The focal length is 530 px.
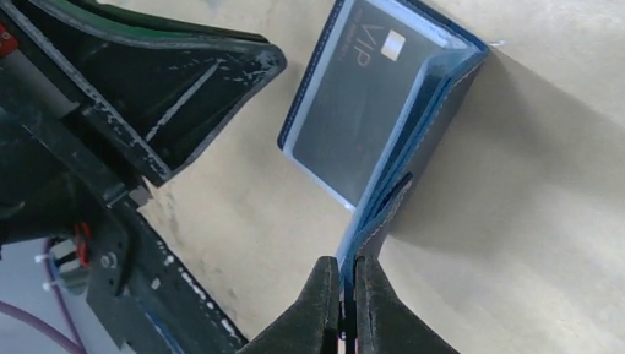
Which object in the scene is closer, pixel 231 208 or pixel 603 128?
pixel 603 128

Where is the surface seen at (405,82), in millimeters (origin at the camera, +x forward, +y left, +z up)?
(229, -40, 40)

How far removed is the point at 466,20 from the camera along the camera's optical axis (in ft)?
0.729

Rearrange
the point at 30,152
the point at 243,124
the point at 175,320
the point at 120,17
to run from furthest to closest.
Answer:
the point at 175,320 → the point at 243,124 → the point at 120,17 → the point at 30,152

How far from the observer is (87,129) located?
0.222 m

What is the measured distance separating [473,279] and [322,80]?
11.7cm

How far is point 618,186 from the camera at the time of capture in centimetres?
18.7

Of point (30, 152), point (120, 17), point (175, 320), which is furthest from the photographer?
point (175, 320)

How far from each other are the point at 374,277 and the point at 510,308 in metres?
0.128

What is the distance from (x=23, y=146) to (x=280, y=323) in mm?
161

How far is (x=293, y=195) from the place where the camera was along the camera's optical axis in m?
0.306

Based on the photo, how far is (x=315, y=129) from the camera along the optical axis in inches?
10.69

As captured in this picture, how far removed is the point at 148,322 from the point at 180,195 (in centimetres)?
11.7

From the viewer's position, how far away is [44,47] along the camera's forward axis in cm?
19.7

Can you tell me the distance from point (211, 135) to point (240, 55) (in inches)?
1.52

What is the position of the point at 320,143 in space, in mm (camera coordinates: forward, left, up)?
(270, -4, 16)

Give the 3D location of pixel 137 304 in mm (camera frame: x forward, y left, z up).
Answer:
(436, 141, -103)

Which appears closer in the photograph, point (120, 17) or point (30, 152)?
point (30, 152)

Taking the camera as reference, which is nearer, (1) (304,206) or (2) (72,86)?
(2) (72,86)

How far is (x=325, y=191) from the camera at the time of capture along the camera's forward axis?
28.9 centimetres

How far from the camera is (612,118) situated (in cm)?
18.7

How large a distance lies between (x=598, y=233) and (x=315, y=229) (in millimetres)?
149

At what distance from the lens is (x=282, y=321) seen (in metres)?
0.096
